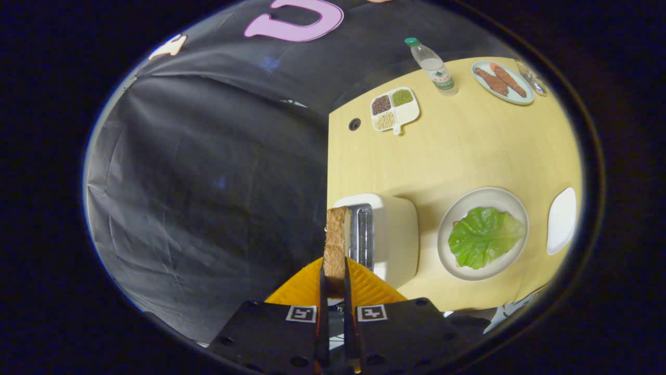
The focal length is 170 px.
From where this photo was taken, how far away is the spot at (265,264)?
68.6 centimetres

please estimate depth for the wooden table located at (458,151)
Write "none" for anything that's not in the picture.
30.7 centimetres

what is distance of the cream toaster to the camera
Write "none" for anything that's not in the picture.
25.1 centimetres

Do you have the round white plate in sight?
yes

